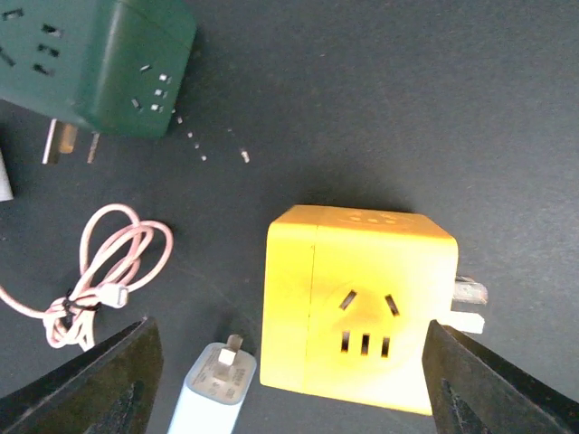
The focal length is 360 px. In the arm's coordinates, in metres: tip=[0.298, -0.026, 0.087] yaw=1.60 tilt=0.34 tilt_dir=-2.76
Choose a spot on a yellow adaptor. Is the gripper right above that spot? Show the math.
Yellow adaptor: pixel (358, 279)
Going straight down, the gripper lands at: (300, 314)
Error right in the image ≈ 0.017 m
Error up in the image ≈ 0.012 m
Image right, in the arm's axes = (cos(yaw), sin(yaw)) = (cos(1.60), sin(1.60)) = (-0.029, 1.000)
Image up, in the arm's axes = (-sin(yaw), cos(yaw)) = (-1.000, -0.029)
Move = error right × image right + error up × image up = 0.017 × (-0.029, 1.000) + 0.012 × (-1.000, -0.029) = (-0.012, 0.017) m
New position = tip + move = (0.298, -0.026) + (-0.012, 0.017) = (0.286, -0.009) m
Distance to move = √((-0.012)² + 0.017²) = 0.021 m
Lined up (within 0.02 m)? 0.021 ≥ 0.02, so no
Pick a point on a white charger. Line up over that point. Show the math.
White charger: pixel (215, 384)
Going straight down, the gripper lands at: (300, 314)
Error right in the image ≈ -0.040 m
Error up in the image ≈ -0.045 m
Image right, in the arm's axes = (cos(yaw), sin(yaw)) = (cos(1.60), sin(1.60)) = (-0.029, 1.000)
Image up, in the arm's axes = (-sin(yaw), cos(yaw)) = (-1.000, -0.029)
Move = error right × image right + error up × image up = -0.040 × (-0.029, 1.000) + (-0.045) × (-1.000, -0.029) = (0.046, -0.039) m
New position = tip + move = (0.298, -0.026) + (0.046, -0.039) = (0.344, -0.065) m
Distance to move = √(0.046² + (-0.039)²) = 0.060 m
Lined up before the move (within 0.02 m)? 0.060 ≥ 0.02, so no
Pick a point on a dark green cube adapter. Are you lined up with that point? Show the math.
Dark green cube adapter: pixel (97, 65)
Going straight down, the gripper lands at: (300, 314)
Error right in the image ≈ -0.067 m
Error up in the image ≈ 0.081 m
Image right, in the arm's axes = (cos(yaw), sin(yaw)) = (cos(1.60), sin(1.60)) = (-0.029, 1.000)
Image up, in the arm's axes = (-sin(yaw), cos(yaw)) = (-1.000, -0.029)
Move = error right × image right + error up × image up = -0.067 × (-0.029, 1.000) + 0.081 × (-1.000, -0.029) = (-0.079, -0.069) m
New position = tip + move = (0.298, -0.026) + (-0.079, -0.069) = (0.219, -0.095) m
Distance to move = √((-0.079)² + (-0.069)²) = 0.105 m
Lined up (within 0.02 m)? 0.105 ≥ 0.02, so no
